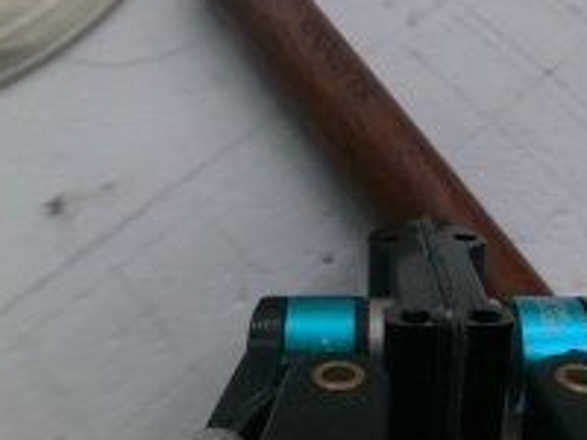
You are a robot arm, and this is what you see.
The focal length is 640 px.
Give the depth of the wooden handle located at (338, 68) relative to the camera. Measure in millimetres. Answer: 125 mm.
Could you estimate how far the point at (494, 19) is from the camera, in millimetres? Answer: 149 mm.
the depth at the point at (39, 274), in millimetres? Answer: 124 mm.
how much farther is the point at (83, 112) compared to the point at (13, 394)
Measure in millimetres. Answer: 26 mm.
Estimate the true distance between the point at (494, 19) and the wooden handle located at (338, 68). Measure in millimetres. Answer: 50 mm.
